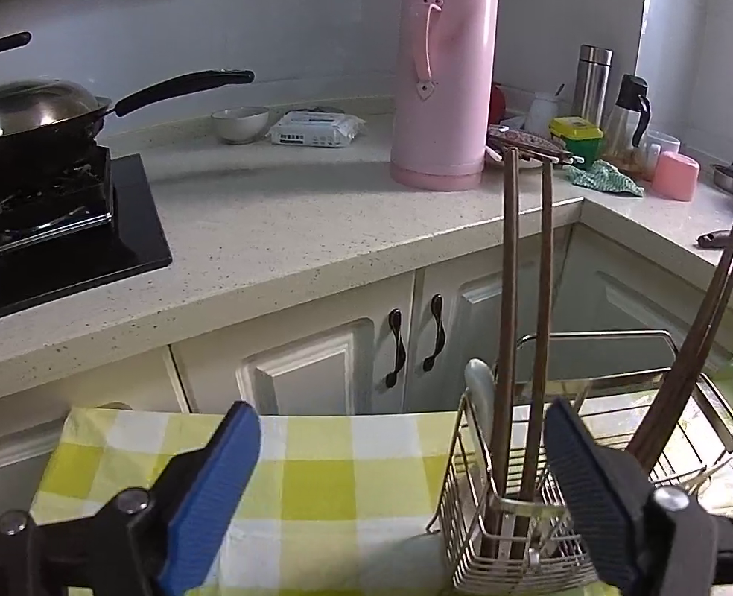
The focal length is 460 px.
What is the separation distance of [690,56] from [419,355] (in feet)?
3.043

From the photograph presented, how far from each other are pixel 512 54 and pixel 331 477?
96.5 cm

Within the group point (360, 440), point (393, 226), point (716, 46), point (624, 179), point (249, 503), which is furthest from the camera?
point (716, 46)

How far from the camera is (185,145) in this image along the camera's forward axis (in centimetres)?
80.5

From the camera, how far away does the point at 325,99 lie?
3.193 ft

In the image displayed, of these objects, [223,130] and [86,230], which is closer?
[86,230]

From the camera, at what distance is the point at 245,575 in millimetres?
272

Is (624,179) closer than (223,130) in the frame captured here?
Yes

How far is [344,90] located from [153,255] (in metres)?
0.718

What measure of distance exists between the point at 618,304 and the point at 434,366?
12.00 inches

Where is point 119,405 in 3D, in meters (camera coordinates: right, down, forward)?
(-0.253, 0.109, 0.412)

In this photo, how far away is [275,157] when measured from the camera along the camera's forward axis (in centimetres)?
71.9

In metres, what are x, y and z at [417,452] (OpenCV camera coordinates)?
(0.041, 0.130, 0.369)

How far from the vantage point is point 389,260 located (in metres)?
0.479

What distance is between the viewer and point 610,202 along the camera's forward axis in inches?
23.86

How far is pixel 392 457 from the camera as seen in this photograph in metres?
0.366

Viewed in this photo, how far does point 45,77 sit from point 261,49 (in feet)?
1.484

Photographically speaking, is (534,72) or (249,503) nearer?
(249,503)

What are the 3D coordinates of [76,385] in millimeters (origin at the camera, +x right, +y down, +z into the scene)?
(-281, 84, 374)

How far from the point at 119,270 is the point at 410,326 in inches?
14.20

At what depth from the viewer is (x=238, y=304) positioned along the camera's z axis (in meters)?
0.410

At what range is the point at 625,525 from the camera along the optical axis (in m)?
0.065

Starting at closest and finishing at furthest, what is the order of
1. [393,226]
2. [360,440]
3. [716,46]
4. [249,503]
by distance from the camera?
[249,503], [360,440], [393,226], [716,46]
